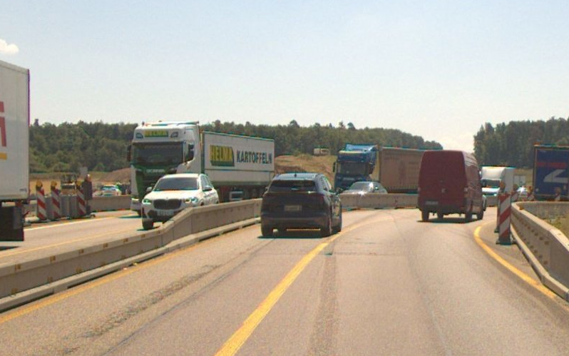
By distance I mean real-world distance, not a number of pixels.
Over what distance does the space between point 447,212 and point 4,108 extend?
22348mm

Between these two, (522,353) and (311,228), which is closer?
(522,353)

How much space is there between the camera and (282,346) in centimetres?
1052

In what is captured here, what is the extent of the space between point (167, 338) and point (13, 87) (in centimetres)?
1679

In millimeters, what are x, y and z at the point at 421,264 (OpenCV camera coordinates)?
(2404, 1451, 20207)

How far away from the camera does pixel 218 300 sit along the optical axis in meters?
14.4

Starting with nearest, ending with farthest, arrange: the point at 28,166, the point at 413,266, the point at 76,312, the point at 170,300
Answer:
the point at 76,312 → the point at 170,300 → the point at 413,266 → the point at 28,166

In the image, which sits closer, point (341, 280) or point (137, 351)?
point (137, 351)

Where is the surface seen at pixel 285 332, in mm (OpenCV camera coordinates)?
(14, 1437, 11255)

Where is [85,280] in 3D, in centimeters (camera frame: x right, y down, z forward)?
(-290, 145, 1736)

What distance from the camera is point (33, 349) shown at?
35.0 ft

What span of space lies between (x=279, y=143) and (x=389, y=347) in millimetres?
54056

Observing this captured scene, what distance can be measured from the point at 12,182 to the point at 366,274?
37.3ft

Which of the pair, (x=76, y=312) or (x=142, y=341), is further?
(x=76, y=312)

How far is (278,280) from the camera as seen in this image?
672 inches

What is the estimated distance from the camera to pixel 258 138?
6098 centimetres

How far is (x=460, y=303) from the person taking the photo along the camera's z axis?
552 inches

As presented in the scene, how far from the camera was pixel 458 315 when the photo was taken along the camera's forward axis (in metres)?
12.7

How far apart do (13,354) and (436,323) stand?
4273 mm

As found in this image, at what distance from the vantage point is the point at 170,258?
22217 millimetres

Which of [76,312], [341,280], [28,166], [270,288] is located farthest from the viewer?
[28,166]

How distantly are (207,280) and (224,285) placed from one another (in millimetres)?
743

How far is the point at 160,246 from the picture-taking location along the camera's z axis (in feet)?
75.7
